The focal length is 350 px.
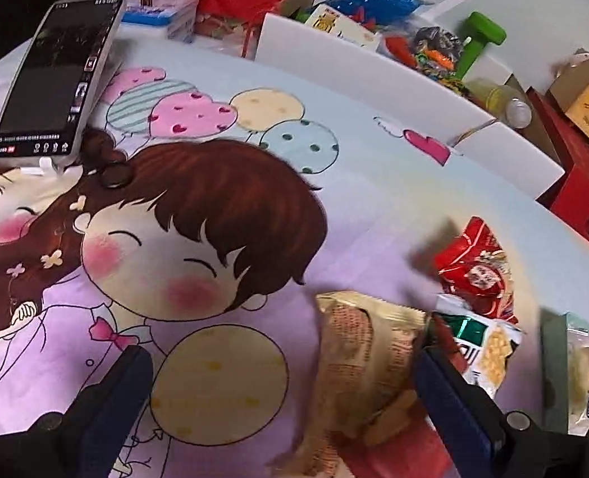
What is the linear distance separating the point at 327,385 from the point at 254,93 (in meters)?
0.24

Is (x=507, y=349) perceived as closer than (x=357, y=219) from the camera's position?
Yes

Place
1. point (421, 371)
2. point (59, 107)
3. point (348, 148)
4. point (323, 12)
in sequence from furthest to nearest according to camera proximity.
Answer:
point (323, 12) > point (348, 148) > point (59, 107) > point (421, 371)

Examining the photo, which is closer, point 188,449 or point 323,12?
point 188,449

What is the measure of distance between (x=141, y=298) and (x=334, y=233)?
123 millimetres

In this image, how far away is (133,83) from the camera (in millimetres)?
249

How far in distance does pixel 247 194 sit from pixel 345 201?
6.8 cm

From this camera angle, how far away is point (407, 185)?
26.6 centimetres

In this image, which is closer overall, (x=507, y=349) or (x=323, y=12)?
(x=507, y=349)

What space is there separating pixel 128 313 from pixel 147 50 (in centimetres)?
26.8

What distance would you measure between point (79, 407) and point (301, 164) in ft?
0.68

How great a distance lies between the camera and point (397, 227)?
0.24 metres

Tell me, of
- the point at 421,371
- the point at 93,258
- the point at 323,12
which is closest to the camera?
the point at 421,371

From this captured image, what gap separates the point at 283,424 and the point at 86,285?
0.12m

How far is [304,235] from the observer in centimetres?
21.1

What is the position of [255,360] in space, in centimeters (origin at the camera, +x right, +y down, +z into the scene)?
(-1.9, 5.9, 16.1)

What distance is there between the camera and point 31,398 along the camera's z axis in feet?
0.38

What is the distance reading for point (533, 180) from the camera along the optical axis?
1.185 ft

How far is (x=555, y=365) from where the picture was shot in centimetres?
20.1

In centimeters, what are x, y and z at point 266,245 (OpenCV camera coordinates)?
(-1.6, 0.4, 19.8)

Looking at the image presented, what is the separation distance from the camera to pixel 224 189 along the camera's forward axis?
21.1 cm

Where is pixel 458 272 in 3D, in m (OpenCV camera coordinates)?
(0.098, 0.019, 0.189)

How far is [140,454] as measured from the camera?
122 mm
